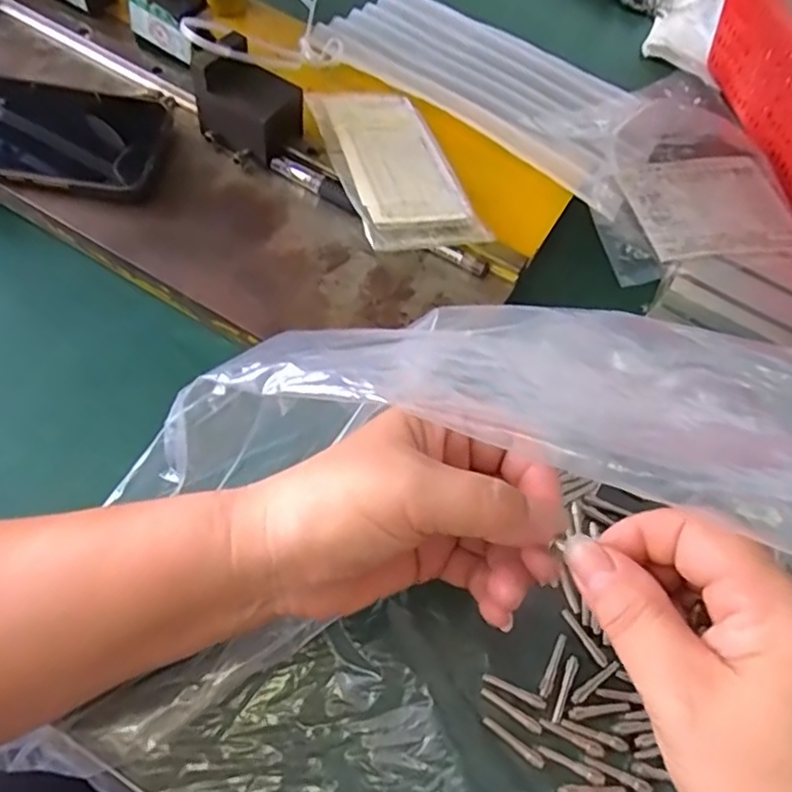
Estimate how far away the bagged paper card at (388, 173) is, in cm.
39.6
